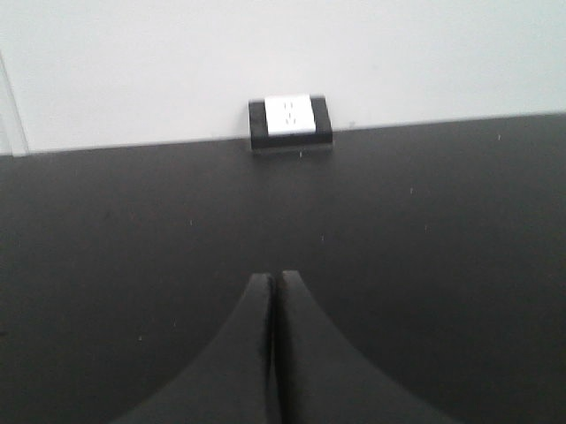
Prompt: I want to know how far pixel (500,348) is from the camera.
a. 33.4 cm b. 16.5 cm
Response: a

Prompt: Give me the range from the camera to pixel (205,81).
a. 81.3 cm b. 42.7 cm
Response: a

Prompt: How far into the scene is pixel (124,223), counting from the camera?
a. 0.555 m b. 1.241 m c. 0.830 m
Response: a

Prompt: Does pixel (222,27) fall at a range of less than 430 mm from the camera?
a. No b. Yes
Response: a

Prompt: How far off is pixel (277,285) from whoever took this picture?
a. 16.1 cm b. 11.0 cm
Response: b

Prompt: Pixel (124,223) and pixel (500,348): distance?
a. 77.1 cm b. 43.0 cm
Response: b

